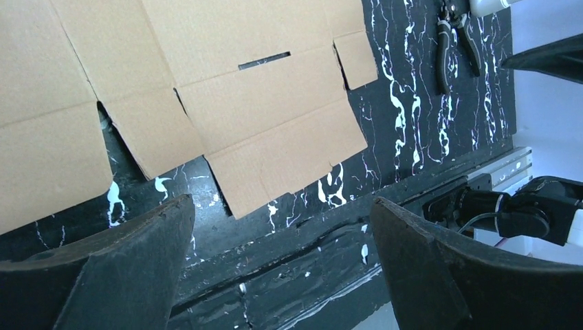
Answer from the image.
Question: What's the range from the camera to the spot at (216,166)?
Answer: 26.1 centimeters.

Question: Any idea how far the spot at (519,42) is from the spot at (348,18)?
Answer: 47.5 centimeters.

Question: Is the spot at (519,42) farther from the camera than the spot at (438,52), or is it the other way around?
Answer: The spot at (519,42).

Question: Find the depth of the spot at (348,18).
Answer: 33.7 centimeters.

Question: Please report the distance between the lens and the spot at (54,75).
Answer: 19.4 centimeters.

